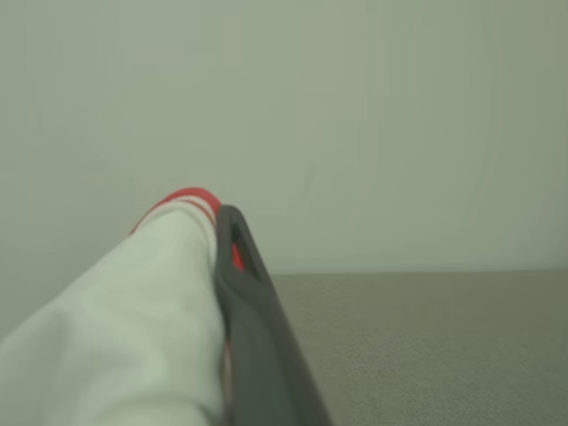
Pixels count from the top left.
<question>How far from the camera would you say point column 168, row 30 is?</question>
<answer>501 mm.</answer>
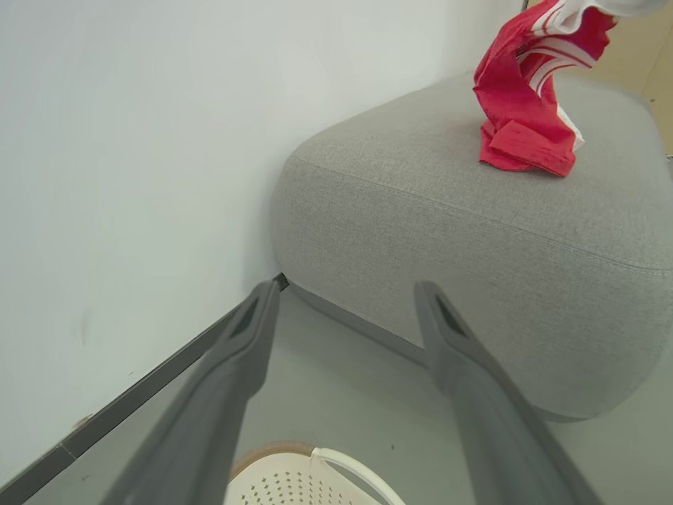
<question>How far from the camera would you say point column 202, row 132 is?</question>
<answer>453 mm.</answer>
